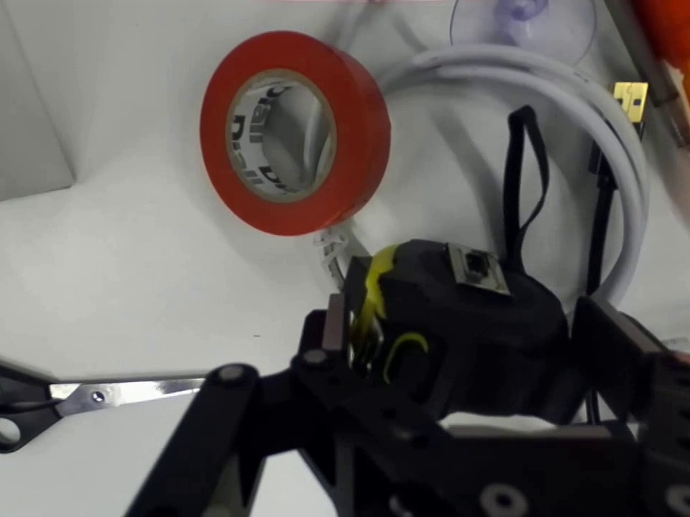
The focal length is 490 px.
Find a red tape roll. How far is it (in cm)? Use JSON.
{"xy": [366, 143], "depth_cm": 15.4}
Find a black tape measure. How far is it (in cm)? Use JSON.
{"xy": [466, 322], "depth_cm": 14.4}
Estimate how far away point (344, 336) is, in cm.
13.2
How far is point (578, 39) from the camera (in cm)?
16.4
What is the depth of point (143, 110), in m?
0.194
